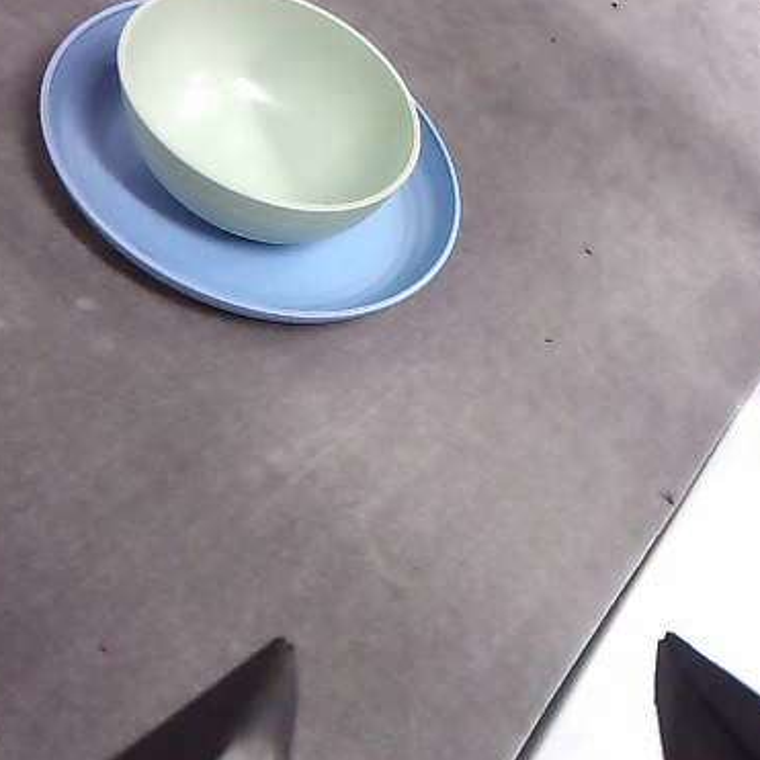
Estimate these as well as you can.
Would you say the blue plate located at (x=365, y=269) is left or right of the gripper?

left

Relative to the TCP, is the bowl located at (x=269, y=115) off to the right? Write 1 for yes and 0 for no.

0

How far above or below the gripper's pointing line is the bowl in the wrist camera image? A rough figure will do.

up: 6 centimetres

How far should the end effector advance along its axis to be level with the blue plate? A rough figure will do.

~36 centimetres

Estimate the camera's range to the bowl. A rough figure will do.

~49 centimetres

